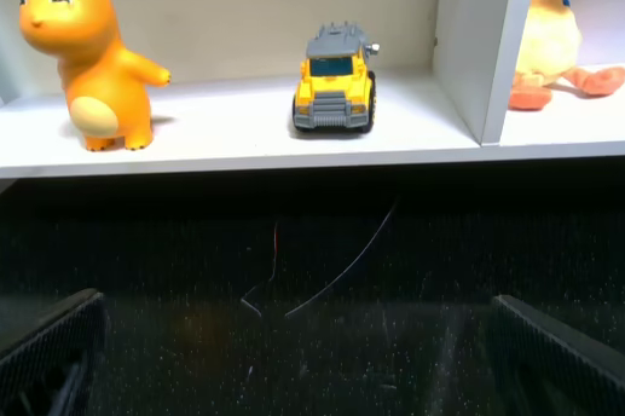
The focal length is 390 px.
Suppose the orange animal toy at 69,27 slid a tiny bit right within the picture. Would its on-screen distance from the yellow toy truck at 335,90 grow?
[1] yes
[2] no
[2] no

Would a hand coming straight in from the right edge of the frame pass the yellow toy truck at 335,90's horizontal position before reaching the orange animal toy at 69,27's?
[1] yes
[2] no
[1] yes

